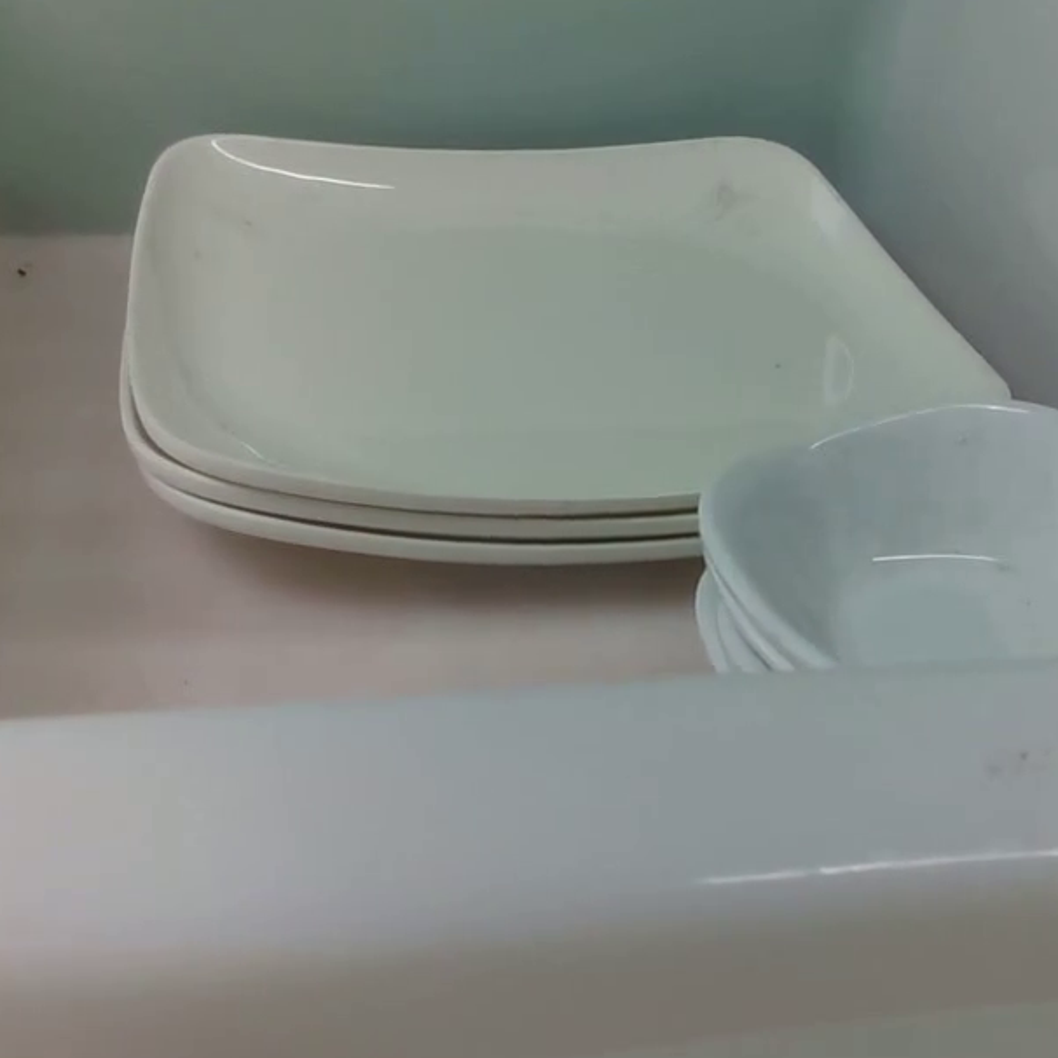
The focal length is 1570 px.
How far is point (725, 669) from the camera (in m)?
0.32
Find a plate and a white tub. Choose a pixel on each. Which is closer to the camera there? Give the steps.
Plate: at (453, 332), depth: about 49.1 cm
White tub: at (693, 920), depth: about 13.3 cm
Compare the depths: 13.3 < 49.1
Closer to the camera: white tub
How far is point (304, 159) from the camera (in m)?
0.55
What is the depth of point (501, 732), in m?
0.14
